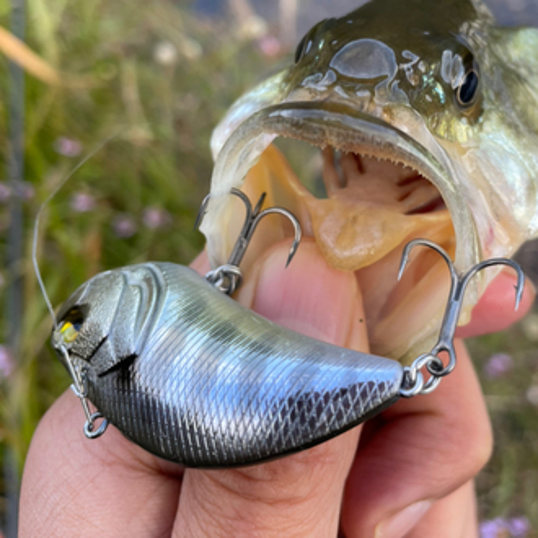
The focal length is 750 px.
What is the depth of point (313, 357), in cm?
11.1
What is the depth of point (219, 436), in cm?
10.9
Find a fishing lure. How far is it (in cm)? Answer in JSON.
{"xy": [225, 361], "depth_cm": 11.1}
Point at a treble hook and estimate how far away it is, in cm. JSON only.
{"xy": [457, 300], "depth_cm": 12.0}
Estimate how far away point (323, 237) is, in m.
0.134
